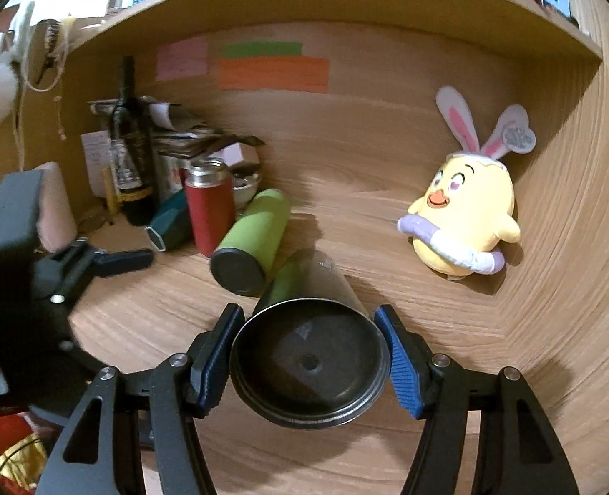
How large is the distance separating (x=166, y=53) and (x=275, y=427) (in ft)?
2.185

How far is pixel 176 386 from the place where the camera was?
0.062 metres

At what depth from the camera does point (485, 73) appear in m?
0.262

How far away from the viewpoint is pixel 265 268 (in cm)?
27.4

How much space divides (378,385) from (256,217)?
259 mm

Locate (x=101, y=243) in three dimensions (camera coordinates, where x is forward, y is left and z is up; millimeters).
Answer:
(347, 357, 7)

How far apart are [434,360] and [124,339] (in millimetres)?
287

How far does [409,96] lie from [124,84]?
0.458m

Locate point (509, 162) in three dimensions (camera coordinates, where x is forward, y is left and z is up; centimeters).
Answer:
(29.9, -32.9, 13.5)

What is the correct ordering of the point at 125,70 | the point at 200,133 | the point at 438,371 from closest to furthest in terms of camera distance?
the point at 438,371, the point at 125,70, the point at 200,133

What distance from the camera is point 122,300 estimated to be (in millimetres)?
261

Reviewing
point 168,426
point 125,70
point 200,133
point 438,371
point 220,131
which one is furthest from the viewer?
point 220,131

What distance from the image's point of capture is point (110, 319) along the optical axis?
0.769 ft

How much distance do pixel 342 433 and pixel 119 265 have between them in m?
0.227

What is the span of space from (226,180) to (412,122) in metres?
0.305

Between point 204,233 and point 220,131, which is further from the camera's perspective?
point 220,131

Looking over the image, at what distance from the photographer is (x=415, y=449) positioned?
15.2 centimetres

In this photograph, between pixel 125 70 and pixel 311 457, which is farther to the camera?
pixel 125 70

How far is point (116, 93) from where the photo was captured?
390 millimetres

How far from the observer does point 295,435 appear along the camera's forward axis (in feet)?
0.549

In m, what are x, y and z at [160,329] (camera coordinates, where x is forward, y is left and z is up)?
(0.239, 0.157, -0.089)

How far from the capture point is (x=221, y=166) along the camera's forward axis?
29.0 cm

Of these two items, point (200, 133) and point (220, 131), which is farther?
point (220, 131)
